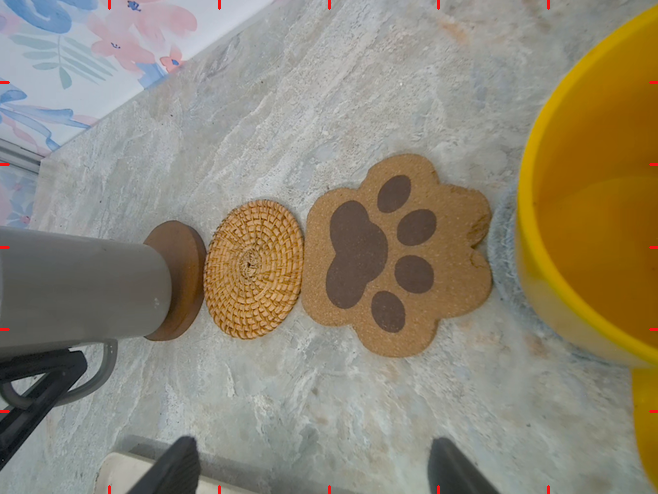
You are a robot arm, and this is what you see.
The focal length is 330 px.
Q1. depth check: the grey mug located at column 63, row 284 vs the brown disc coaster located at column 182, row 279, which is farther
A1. the brown disc coaster

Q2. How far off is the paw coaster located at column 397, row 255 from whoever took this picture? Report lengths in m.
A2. Estimated at 0.200 meters.

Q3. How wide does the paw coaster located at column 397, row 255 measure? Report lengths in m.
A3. 0.116 meters or so.

